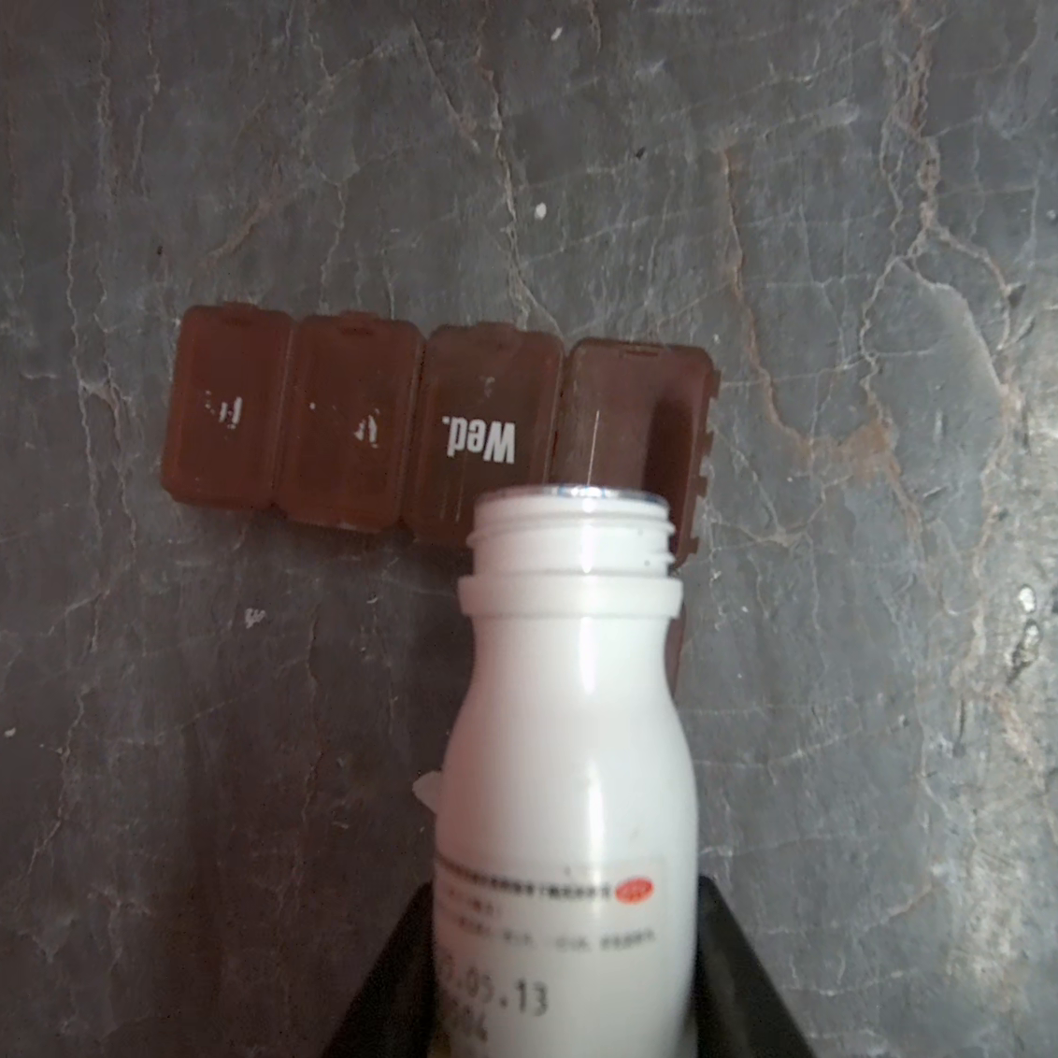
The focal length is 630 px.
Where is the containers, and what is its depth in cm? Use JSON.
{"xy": [296, 418], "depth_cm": 12.9}
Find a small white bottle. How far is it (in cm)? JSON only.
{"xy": [572, 726], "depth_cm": 7.1}
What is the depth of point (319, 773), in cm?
15.1
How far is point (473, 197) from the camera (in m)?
0.148
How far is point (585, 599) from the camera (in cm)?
7.3
